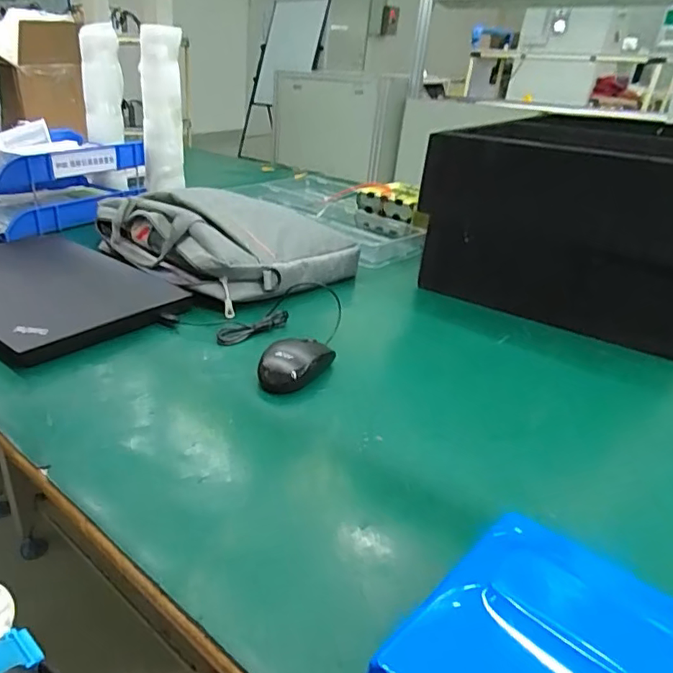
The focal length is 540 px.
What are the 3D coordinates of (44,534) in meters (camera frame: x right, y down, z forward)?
(-0.744, 0.502, 1.250)

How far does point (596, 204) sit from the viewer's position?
71.8 cm

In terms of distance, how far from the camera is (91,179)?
1204 mm

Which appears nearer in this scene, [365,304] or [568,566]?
[568,566]

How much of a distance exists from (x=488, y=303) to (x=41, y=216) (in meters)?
0.802

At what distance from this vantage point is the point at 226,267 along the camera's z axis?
28.99 inches

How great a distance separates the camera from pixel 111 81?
114.3 centimetres

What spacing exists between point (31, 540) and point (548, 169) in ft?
4.424

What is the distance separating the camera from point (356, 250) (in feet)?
3.010

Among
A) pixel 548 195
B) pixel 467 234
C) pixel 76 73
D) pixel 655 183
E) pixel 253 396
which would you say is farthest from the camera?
pixel 76 73

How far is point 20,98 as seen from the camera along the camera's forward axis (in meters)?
1.446

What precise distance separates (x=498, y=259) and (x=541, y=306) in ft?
0.294

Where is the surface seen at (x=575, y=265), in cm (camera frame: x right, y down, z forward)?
(30.0, -9.0, 76.7)

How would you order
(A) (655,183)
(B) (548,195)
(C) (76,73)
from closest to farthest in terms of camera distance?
(A) (655,183)
(B) (548,195)
(C) (76,73)

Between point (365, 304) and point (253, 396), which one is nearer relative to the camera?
point (253, 396)

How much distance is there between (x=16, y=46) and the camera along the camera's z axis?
4.264 feet

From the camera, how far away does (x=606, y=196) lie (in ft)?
2.322

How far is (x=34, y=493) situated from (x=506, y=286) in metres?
1.105

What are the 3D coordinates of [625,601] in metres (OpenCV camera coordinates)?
(0.144, 0.137, 0.299)

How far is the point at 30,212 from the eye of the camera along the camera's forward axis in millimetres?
929

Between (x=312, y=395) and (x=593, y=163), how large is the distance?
44.0 centimetres

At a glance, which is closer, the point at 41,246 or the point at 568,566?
the point at 568,566

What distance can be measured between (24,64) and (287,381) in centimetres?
129.7
